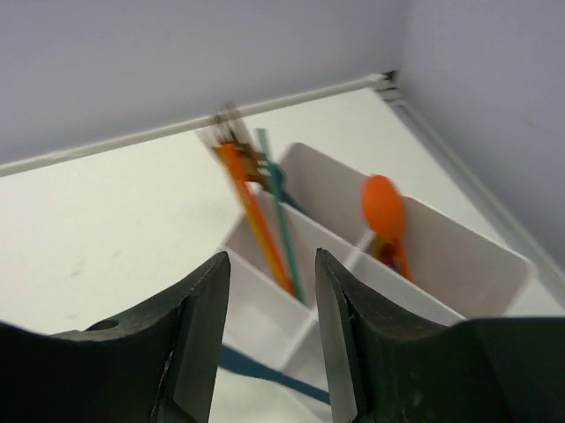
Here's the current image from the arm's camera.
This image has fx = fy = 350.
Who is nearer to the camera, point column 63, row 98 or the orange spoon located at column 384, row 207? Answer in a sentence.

Between point column 63, row 98 and the orange spoon located at column 384, row 207, the one closer to the camera is the orange spoon located at column 384, row 207.

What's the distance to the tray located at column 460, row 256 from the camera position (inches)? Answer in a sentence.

From the viewpoint of this photo, the tray located at column 460, row 256 is 9.4 inches away.

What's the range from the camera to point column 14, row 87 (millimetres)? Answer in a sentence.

Point column 14, row 87 is at a depth of 446 millimetres.

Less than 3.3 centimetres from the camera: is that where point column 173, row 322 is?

No

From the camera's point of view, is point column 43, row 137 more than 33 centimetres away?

Yes

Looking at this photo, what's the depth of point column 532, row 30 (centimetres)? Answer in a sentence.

The camera is separated from point column 532, row 30 by 35.5 centimetres.

